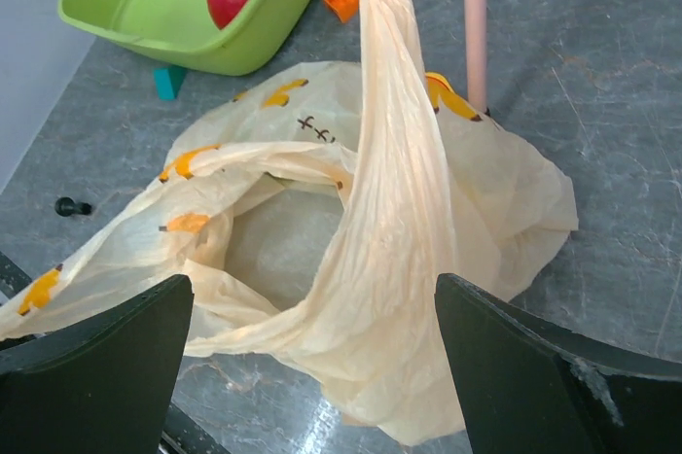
Query: If a crop mistakenly cut the teal cube located at (168,82) out of the photo, which half was kept, right or left?
Result: right
Query: Taking max over x of the image's centre point and the teal cube located at (168,82), which would be picked, the centre or the object?
Result: the centre
